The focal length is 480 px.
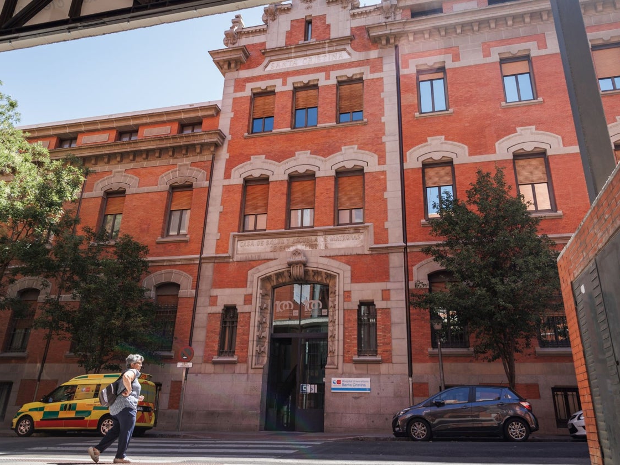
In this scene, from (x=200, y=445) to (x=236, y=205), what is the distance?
11008 millimetres

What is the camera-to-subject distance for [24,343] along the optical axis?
69.2 feet

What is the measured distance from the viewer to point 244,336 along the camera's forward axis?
60.6 ft

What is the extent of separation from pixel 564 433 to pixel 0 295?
2121 centimetres

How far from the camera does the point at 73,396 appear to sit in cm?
1503

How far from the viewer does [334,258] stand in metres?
18.6

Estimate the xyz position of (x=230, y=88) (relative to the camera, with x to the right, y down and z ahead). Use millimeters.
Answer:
(-3821, -6934, 23334)

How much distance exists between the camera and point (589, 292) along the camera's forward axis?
514cm

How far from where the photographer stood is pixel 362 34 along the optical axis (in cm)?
2241

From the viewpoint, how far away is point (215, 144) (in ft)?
71.7

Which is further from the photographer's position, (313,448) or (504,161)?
(504,161)

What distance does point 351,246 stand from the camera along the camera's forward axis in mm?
18694

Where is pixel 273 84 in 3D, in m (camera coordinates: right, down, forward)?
(-1.70, -6.92, 22.68)

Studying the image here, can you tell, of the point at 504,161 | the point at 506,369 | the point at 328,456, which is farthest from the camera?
the point at 504,161

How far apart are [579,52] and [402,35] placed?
16.6 metres

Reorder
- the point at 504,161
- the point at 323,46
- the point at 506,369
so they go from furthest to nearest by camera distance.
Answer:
the point at 323,46, the point at 504,161, the point at 506,369

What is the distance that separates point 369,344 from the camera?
17.4 metres

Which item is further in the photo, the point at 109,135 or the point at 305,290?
the point at 109,135

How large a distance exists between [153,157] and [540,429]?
1905cm

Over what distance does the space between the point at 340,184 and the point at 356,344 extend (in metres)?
6.67

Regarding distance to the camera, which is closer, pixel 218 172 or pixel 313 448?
pixel 313 448

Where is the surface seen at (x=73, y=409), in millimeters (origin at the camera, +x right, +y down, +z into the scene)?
(-7153, 5374, 14728)

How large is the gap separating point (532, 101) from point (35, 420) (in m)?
20.9
